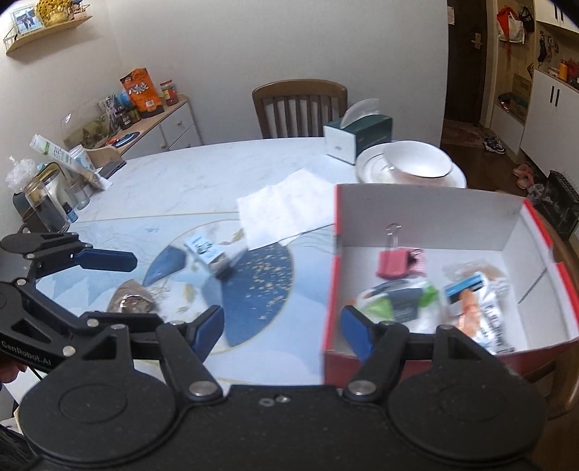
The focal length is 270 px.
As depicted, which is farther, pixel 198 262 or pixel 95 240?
pixel 95 240

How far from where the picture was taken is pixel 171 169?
2.187 feet

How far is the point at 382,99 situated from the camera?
108.0 cm

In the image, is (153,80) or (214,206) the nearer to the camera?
(214,206)

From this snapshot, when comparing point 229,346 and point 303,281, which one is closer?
point 229,346

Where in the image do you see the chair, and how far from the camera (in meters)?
(300,105), 1.167 meters

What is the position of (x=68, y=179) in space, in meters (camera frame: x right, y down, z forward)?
(-0.638, -0.202, 0.590)

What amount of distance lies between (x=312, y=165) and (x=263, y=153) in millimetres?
144

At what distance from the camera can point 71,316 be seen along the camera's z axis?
0.374 feet

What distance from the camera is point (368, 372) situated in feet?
0.206

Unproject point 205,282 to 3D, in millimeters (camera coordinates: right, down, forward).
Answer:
(-115, 51, 382)

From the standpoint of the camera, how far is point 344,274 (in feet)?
1.161

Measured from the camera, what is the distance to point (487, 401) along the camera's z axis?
1.62 inches

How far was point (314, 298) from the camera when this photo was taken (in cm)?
34.0

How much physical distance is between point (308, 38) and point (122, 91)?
961 mm

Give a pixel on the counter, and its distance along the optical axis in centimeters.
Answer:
(202, 174), 60.8 centimeters

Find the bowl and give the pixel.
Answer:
(416, 159)

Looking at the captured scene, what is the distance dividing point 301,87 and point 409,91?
20.19 inches

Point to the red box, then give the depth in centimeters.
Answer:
(427, 214), 31.9 centimeters

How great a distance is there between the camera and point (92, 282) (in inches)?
16.39

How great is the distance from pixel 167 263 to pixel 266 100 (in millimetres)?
1057
